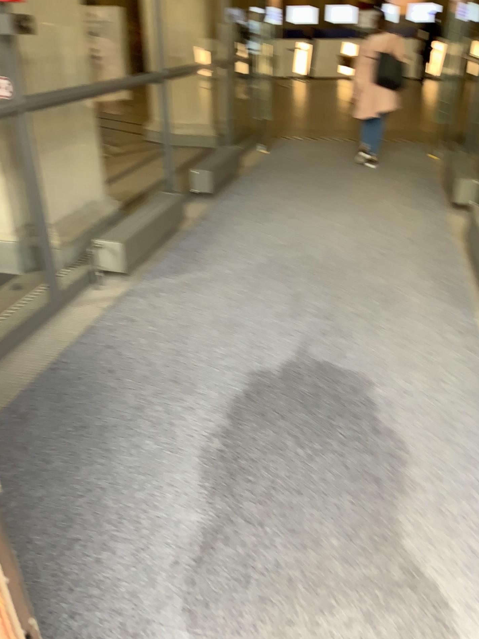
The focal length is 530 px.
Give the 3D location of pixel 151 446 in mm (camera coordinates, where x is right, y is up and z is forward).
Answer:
(-354, -512, 2154)

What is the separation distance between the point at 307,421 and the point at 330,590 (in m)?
0.78

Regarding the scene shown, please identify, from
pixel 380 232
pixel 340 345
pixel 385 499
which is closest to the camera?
pixel 385 499

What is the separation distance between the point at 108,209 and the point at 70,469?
289 centimetres

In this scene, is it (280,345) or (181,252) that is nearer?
(280,345)

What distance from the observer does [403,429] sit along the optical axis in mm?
2226

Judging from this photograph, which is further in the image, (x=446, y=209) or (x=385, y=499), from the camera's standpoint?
(x=446, y=209)

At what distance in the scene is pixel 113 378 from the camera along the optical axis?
2573 millimetres

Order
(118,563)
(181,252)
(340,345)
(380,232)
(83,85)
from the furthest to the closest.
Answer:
(380,232) > (181,252) > (83,85) > (340,345) > (118,563)

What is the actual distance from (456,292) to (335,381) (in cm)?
135

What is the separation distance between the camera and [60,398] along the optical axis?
2.43 meters

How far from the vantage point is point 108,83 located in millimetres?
3356

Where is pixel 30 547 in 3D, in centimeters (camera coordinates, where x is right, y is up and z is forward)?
(-68, -74, 174)

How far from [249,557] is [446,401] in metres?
1.19

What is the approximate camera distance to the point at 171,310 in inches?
126

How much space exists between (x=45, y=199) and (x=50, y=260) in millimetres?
760

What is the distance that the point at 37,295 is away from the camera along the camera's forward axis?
11.1ft

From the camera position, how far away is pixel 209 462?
6.81ft

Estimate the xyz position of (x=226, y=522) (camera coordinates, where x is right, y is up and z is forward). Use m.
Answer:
(-0.04, -0.69, 1.82)

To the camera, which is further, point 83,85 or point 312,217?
point 312,217

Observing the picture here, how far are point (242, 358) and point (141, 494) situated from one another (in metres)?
0.98

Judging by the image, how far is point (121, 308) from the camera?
322 centimetres

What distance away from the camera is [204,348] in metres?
2.81
